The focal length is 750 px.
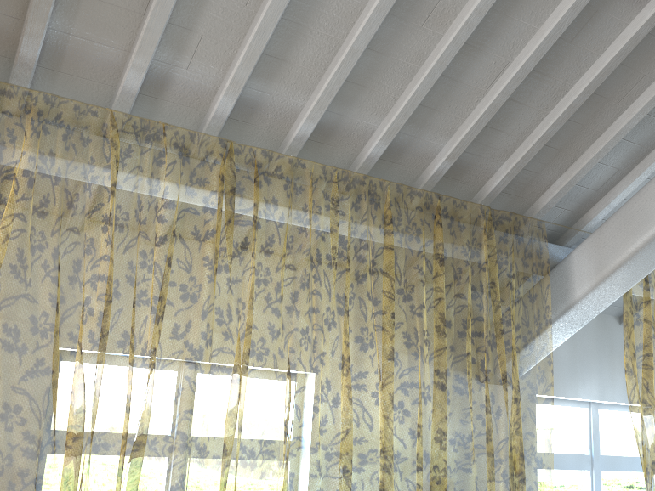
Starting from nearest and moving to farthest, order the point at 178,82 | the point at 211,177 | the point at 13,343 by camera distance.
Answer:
the point at 178,82, the point at 13,343, the point at 211,177

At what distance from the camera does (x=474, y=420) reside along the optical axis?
926 centimetres

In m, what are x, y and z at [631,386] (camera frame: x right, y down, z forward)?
(5.26, 2.45, 12.81)

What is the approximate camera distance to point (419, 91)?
12.0 ft

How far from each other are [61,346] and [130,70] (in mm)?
6129

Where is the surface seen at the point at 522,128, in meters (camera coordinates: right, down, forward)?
(1.07, -0.64, 4.09)

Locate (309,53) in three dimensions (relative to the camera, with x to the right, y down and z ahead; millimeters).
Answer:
(-83, -882, 3473)

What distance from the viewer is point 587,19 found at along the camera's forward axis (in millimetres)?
3563

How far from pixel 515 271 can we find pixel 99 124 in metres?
5.57

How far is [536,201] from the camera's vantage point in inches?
182

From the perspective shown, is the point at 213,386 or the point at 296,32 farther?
the point at 213,386

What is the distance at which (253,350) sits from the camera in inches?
356

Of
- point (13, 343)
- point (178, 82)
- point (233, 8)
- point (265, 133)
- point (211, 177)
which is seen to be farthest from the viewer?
point (211, 177)

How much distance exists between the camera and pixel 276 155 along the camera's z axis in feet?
31.2

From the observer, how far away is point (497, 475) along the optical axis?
880 cm

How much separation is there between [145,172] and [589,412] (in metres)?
5.60

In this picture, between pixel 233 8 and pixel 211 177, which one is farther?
pixel 211 177

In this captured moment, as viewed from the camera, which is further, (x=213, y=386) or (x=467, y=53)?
(x=213, y=386)

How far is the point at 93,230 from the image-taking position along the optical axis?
9305mm

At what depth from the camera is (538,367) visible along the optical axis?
970cm

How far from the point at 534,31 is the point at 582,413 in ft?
11.1

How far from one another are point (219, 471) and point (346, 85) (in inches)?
240

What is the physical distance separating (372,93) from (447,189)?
0.93 metres
